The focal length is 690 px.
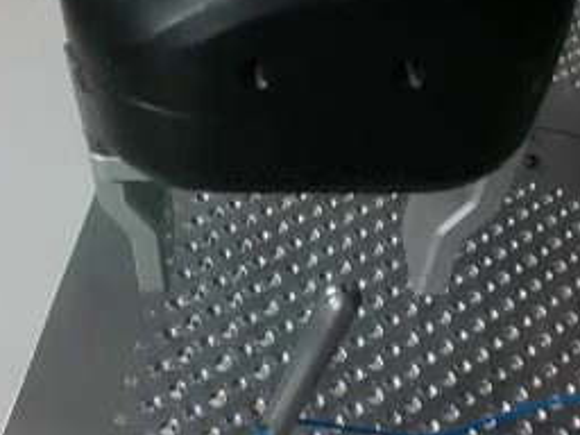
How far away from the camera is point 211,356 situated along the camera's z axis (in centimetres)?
34.9

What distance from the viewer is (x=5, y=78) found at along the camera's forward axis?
0.483 meters

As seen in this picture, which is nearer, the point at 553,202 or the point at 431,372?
the point at 431,372

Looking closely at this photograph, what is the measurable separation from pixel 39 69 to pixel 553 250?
1.242ft

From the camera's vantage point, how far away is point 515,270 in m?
0.444

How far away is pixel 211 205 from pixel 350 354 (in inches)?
4.82

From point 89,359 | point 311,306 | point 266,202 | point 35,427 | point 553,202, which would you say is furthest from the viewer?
point 553,202

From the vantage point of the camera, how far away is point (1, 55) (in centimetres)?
49.9

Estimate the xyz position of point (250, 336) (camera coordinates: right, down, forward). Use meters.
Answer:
(-0.021, 0.063, 0.362)

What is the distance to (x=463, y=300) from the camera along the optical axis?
0.414 metres

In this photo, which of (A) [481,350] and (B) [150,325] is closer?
(B) [150,325]

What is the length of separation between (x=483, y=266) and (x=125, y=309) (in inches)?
8.73

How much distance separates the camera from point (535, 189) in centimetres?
49.6

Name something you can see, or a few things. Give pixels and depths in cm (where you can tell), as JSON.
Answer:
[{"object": "upright post", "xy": [300, 365], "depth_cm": 22.0}, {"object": "cable", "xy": [481, 422]}]

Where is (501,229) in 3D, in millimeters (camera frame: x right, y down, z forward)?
(138, 8, 463)

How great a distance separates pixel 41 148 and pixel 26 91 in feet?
0.192

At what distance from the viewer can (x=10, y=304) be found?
36.3 cm

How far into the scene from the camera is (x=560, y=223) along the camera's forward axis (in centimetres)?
47.9
